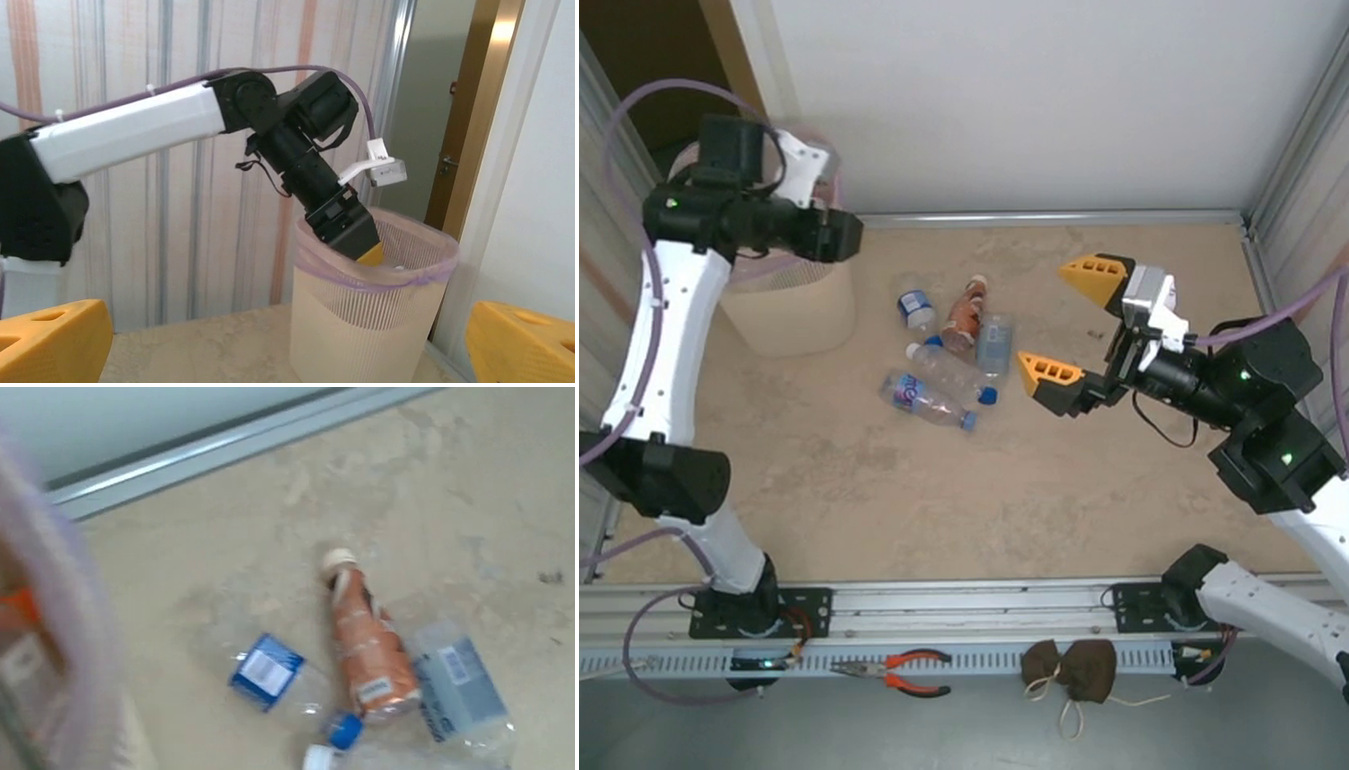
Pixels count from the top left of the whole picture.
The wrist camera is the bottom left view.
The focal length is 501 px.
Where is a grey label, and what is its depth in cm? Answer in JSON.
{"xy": [463, 688], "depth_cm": 41.6}
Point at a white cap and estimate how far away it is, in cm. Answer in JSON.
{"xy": [317, 764], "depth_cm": 40.2}
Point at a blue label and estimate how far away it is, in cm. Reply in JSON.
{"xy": [267, 670], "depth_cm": 39.8}
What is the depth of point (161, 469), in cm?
52.1
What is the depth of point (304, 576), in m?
0.49
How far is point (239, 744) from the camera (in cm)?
42.8
